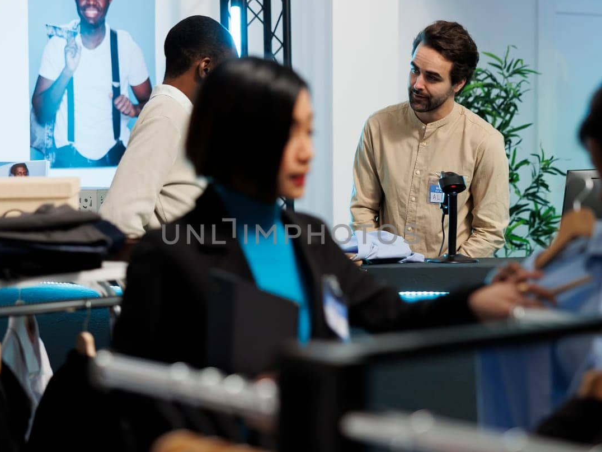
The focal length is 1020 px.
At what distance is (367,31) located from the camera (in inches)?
237

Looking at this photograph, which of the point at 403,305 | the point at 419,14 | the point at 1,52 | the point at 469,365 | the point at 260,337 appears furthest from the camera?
the point at 419,14

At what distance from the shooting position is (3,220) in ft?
6.78

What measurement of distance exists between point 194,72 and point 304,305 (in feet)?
5.40

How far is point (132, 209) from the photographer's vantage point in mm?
2844

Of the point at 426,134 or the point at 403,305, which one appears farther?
the point at 426,134

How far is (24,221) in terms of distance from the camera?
209 cm

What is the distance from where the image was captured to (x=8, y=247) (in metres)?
2.03

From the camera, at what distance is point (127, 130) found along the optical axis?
6.33 meters

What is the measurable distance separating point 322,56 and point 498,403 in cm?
465

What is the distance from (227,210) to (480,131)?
2.38m

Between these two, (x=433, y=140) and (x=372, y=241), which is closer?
(x=372, y=241)

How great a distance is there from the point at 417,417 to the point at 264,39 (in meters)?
5.06

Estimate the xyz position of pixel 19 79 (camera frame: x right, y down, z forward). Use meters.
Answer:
(-1.65, -0.86, 6.01)

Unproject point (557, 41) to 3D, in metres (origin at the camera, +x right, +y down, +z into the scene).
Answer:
(1.94, -1.40, 7.79)

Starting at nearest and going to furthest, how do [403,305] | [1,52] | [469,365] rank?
[403,305] → [469,365] → [1,52]

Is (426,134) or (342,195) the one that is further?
(342,195)

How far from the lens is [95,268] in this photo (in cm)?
217

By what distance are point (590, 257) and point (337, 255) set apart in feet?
1.64

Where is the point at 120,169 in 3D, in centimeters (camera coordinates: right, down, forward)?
(-52, -16, 291)

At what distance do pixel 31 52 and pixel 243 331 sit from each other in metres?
4.93

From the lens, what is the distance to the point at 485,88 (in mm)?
6774

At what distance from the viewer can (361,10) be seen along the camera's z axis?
5984 millimetres
